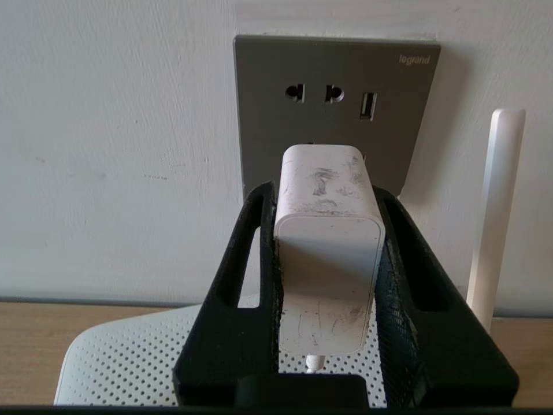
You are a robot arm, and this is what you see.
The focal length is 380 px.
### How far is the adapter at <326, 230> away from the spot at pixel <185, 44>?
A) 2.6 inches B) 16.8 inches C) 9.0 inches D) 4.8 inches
D)

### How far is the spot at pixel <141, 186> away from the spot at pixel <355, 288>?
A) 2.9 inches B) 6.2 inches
B)

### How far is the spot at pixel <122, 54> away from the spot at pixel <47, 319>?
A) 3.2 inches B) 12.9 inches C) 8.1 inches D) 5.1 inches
C)

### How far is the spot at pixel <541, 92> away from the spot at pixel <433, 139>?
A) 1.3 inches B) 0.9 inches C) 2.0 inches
C)

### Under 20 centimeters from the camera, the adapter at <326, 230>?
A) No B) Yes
B)

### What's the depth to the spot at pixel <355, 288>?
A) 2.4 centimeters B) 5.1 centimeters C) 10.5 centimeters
C)

